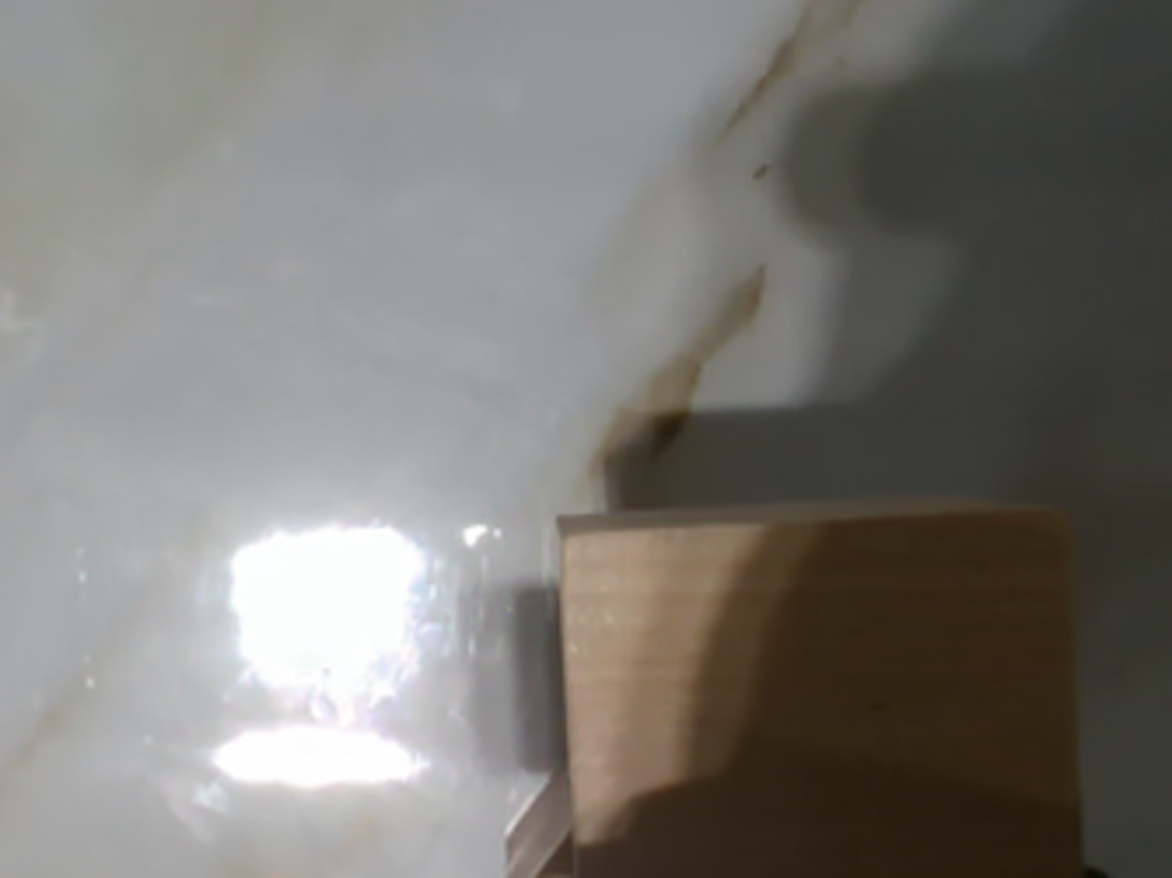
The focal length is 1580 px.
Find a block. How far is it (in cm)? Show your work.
Pixel: (813, 753)
Endpoints: (570, 773), (1074, 755)
Size in the image = √((1074 - 570)² + (773 - 755)²) = 504 px
Physical size ≈ 6.0 cm
Depth = focal length · physical size / size in the image = 1580 · 6.0 / 504 = 18.8 cm
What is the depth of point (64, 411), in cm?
30.1
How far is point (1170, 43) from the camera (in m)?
0.30
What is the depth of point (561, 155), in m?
0.30
